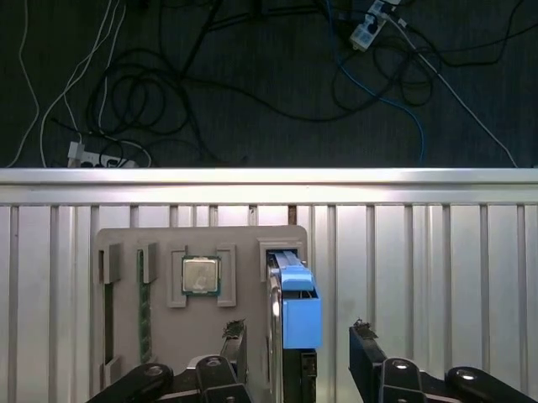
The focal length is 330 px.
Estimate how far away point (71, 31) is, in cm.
116.2
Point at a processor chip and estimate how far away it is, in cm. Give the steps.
Position in the image: (200, 276)
Opposite edges: (183, 274), (219, 276)
Apparent size = √((219 − 183)² + (276 − 274)²) = 36 px
True size ≈ 3.4 cm
Depth = focal length × true size / apparent size = 330 × 3.4 / 36 = 31.2 cm
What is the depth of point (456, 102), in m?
1.175
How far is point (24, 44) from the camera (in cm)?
116.4
